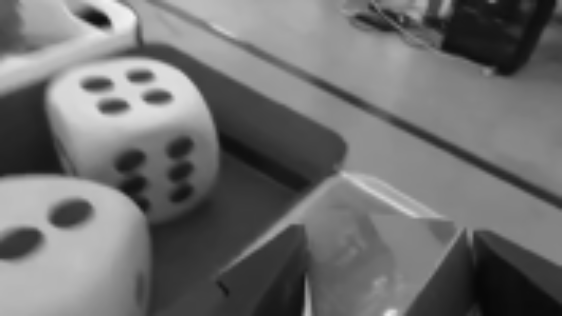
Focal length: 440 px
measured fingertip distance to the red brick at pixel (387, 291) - 2.3 centimetres.
